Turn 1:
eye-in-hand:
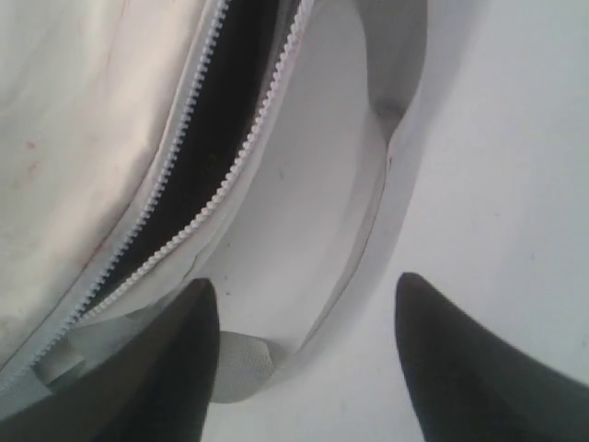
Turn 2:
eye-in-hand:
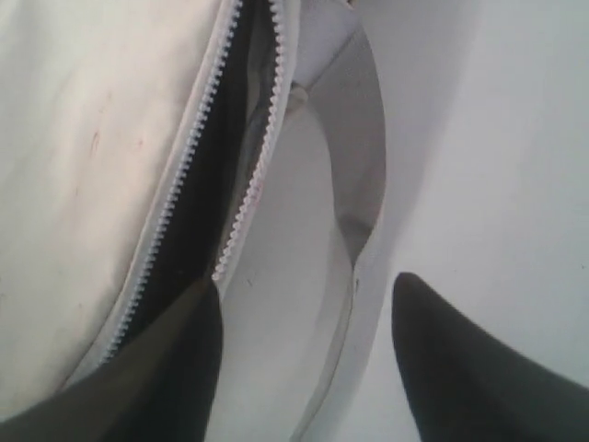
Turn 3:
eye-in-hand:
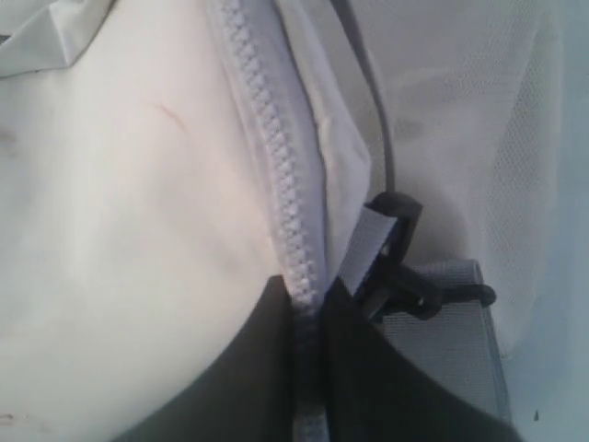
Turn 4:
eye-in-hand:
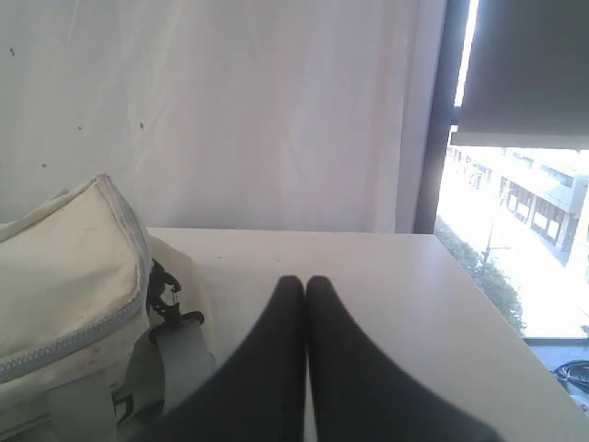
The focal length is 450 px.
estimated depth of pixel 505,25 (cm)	99
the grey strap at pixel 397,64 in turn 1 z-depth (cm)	22
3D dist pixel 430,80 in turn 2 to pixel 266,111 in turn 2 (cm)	12
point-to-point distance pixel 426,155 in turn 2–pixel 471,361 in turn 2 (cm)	15
